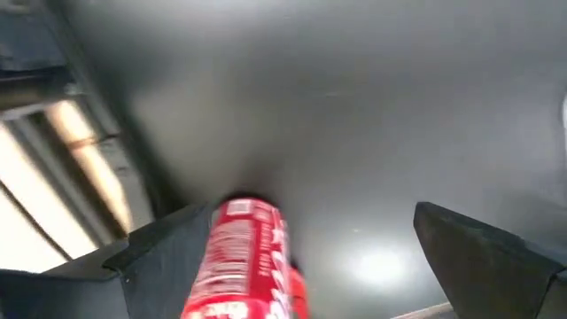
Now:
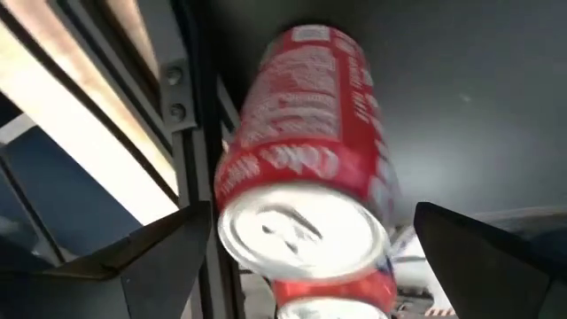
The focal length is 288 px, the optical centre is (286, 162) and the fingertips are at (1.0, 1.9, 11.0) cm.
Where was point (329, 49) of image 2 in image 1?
[249, 220]
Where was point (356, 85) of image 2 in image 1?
[264, 248]
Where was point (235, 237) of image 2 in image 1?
out of view
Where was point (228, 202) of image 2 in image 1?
out of view
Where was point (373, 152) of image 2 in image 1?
[269, 299]
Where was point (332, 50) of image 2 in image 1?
[251, 221]
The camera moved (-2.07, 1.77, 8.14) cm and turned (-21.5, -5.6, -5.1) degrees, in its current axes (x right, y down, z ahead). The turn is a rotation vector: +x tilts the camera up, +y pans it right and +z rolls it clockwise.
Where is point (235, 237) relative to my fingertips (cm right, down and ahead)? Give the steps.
Same point in image 1: out of view, so can't triangulate
Depth ≈ 10.1 cm
Right of the camera = (x − centre x) × depth ÷ focal length = (235 − 286) × 10.1 ÷ 288 = -1.8 cm
Down from the camera = (y − centre y) × depth ÷ focal length = (237 − 162) × 10.1 ÷ 288 = 2.6 cm
From the fingertips = (right, down, depth) − fingertips = (-1.8, 2.6, 10.1) − (1.0, 1.9, 11.0) = (-2.8, 0.7, -0.9) cm
Between the fingers? maybe
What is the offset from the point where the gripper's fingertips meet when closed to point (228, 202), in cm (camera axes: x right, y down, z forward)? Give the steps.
Same point in image 1: out of view, so can't triangulate
Depth ≈ 9.3 cm
Right of the camera = (x − centre x) × depth ÷ focal length = (228 − 286) × 9.3 ÷ 288 = -1.9 cm
Down from the camera = (y − centre y) × depth ÷ focal length = (202 − 162) × 9.3 ÷ 288 = 1.3 cm
From the fingertips = (right, down, depth) − fingertips = (-1.9, 1.3, 9.3) − (1.0, 1.9, 11.0) = (-2.9, -0.6, -1.7) cm
Between the fingers? maybe
